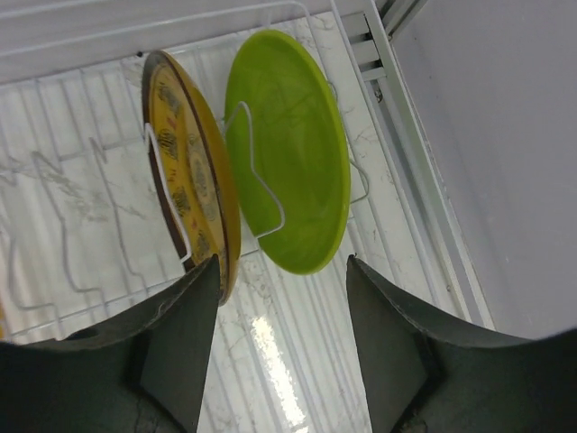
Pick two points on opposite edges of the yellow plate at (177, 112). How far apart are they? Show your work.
Real size: about 12.8 cm
Opposite edges: (161, 51), (229, 295)
Size in pixels = sqrt((229 - 161)^2 + (295 - 51)^2) = 253 px
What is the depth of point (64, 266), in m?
0.266
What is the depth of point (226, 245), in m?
0.160
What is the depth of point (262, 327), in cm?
29.0
